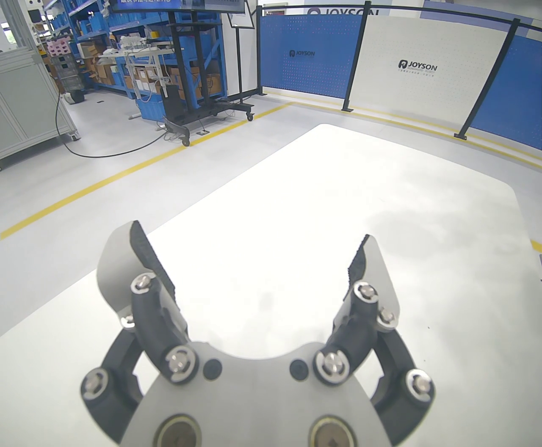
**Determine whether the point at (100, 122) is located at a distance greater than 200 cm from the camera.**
yes

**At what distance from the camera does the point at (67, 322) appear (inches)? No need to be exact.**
Its depth is about 9 in.

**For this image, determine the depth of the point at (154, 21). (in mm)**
2170 mm from the camera.

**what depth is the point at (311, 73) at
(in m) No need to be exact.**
The depth is 2.82 m.

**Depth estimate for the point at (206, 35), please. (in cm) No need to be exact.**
231 cm, roughly.

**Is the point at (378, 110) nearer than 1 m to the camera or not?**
no

